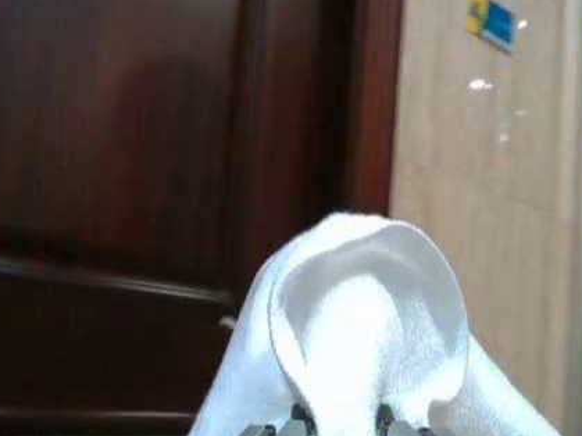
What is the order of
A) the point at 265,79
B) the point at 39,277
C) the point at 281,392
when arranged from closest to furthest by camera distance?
the point at 281,392, the point at 39,277, the point at 265,79

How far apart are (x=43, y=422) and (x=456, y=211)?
620 mm

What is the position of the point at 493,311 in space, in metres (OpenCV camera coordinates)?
(0.337, 0.117, 0.731)

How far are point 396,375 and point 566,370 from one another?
0.784 m

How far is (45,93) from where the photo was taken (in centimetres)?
60.2

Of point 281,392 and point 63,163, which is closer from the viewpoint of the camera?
point 281,392

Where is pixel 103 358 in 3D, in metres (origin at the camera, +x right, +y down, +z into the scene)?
(-0.245, 0.139, 0.595)

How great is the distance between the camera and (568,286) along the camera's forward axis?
2.674 feet

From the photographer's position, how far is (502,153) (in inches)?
30.00

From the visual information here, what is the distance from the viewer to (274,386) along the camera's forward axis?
0.592ft

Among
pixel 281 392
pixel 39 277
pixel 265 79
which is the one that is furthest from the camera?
pixel 265 79

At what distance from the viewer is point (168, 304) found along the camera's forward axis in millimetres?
631

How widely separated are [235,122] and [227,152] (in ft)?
0.117

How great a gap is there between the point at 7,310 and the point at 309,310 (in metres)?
0.511

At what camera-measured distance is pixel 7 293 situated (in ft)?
1.850

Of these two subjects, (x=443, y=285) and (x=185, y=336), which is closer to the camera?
(x=443, y=285)

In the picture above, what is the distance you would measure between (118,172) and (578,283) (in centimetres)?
81.5

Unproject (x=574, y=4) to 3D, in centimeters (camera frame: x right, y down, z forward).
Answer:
(55.0, -31.0, 87.5)

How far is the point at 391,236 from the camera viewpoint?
0.206 metres

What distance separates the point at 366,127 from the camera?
685 mm

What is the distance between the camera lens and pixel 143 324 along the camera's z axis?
24.31 inches

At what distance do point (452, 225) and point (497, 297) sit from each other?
0.133 meters
